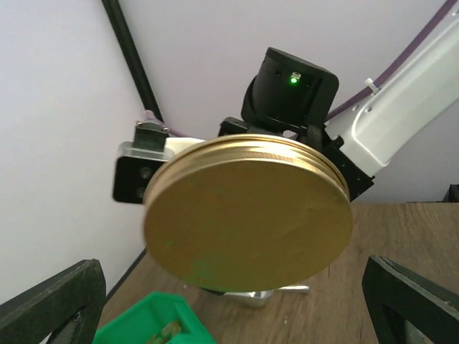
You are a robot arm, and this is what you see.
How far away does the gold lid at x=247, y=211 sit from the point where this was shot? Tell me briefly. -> Roughly 10.6 centimeters from the viewpoint.
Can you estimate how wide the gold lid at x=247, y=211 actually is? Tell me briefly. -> About 7.8 centimeters, judging by the image.
